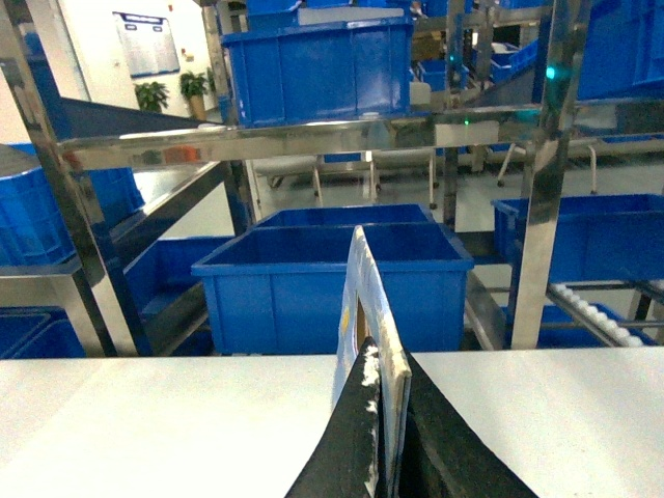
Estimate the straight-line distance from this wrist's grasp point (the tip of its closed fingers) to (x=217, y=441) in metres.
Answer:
0.516

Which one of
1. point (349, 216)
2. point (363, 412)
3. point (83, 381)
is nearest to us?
point (363, 412)

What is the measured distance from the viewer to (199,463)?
20.02 inches

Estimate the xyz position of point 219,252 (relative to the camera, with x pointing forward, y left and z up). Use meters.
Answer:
(0.830, 0.244, 0.012)

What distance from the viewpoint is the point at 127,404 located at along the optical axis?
1.995ft

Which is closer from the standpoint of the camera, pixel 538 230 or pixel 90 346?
pixel 538 230

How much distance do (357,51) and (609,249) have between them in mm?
762

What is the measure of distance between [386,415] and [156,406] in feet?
2.034

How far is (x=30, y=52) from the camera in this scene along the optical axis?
20.71 inches

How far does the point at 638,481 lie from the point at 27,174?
3.097 feet

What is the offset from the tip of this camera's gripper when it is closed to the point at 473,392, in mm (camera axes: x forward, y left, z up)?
(470, -172, -162)

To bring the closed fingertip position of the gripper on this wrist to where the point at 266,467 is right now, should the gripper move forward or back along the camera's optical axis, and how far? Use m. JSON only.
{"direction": "forward", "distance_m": 0.396}

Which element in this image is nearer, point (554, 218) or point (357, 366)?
point (357, 366)

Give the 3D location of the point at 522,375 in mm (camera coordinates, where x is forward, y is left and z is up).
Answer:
(590, -257, -166)

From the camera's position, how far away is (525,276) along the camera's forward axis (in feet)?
1.908

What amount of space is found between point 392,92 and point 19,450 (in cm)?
80.7

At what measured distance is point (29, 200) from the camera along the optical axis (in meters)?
0.685

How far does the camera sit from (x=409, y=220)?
1.346 meters

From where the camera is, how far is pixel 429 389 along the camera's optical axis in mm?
77

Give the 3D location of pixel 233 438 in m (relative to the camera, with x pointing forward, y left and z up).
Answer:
(0.539, 0.140, -0.235)

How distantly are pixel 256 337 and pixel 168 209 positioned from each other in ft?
1.402

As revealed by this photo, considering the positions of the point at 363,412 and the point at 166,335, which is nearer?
the point at 363,412

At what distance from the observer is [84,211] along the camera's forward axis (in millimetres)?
610

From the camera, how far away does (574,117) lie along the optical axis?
1.573 ft

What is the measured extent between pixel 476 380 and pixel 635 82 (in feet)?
1.424

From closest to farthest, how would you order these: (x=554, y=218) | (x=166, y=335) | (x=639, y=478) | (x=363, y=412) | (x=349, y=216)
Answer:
1. (x=363, y=412)
2. (x=639, y=478)
3. (x=554, y=218)
4. (x=166, y=335)
5. (x=349, y=216)

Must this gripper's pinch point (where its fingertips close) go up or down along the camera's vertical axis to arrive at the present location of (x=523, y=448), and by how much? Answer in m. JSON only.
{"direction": "down", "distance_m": 0.203}
